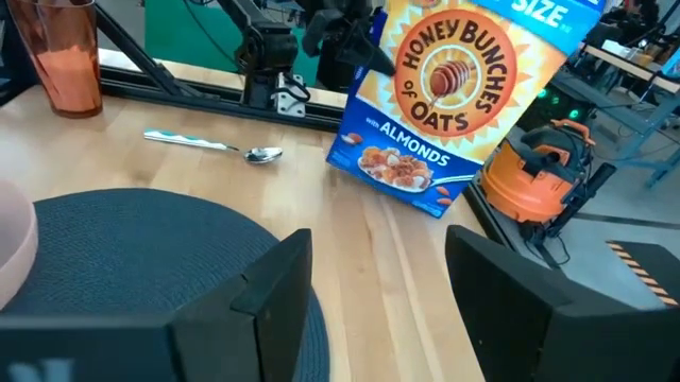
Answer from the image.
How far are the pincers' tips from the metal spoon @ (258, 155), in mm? Approx. 435 mm.
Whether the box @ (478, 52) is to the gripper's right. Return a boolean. True
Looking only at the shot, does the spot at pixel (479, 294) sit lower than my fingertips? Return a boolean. True.
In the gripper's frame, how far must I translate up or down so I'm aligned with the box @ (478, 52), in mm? Up: 61 mm.
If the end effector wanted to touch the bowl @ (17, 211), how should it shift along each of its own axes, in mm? Left: 287 mm / down: 68 mm / forward: 174 mm.
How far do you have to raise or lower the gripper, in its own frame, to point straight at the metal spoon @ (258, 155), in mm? Down: 82 mm.
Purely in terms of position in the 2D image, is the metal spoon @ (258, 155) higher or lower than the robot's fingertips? Higher.
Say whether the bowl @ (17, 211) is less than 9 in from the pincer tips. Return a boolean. False
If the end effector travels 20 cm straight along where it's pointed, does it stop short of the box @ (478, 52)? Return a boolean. True
